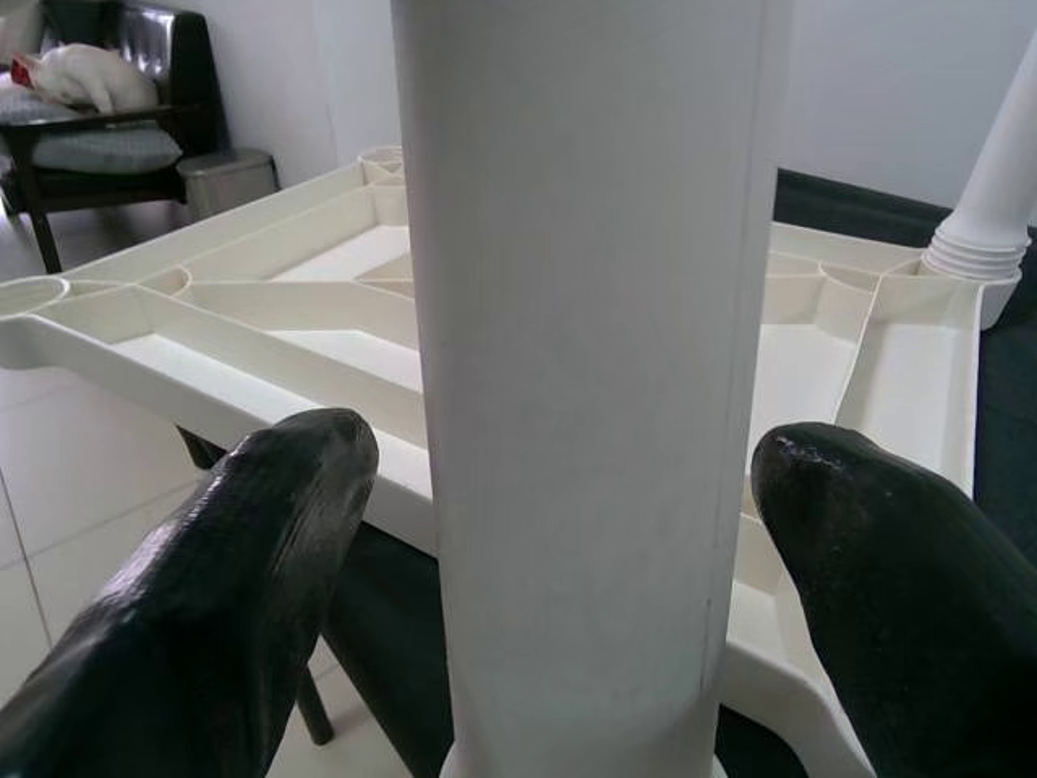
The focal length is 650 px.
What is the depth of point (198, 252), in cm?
45.6
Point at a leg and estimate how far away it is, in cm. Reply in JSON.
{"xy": [582, 371], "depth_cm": 6.9}
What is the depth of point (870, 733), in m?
0.073
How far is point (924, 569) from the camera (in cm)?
6.6
